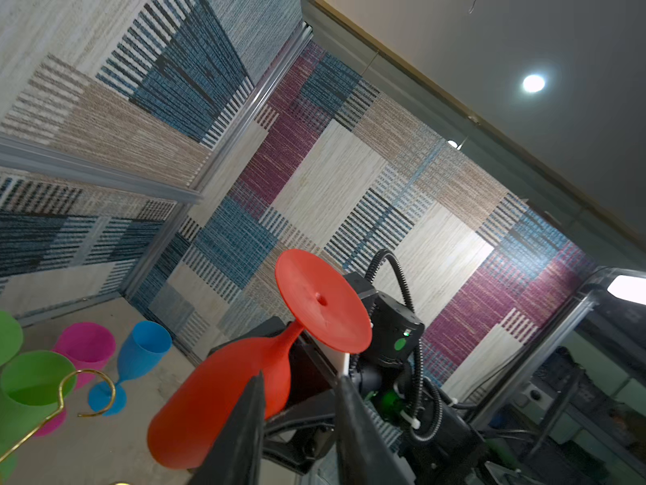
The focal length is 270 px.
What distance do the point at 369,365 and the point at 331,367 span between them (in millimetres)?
78

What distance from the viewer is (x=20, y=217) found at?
42.8cm

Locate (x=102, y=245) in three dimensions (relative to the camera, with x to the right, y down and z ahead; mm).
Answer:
(-565, 7, 648)

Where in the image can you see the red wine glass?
[229,403]

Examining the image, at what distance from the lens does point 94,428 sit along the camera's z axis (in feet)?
1.612

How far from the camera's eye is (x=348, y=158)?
31.10 inches

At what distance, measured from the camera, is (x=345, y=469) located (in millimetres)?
75

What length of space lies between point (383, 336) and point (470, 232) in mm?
593

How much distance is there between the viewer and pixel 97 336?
46.6cm

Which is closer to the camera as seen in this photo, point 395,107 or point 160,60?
point 160,60

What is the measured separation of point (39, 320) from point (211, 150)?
1.863 feet

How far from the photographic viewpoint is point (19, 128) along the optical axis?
345mm

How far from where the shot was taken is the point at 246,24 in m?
0.571

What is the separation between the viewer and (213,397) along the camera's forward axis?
0.181 m

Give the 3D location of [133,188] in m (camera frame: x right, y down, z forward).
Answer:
(-0.398, -0.106, 0.532)

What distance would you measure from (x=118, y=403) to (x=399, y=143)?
2.955ft

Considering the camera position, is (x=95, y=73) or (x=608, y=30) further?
(x=608, y=30)

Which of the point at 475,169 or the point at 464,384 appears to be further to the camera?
the point at 464,384
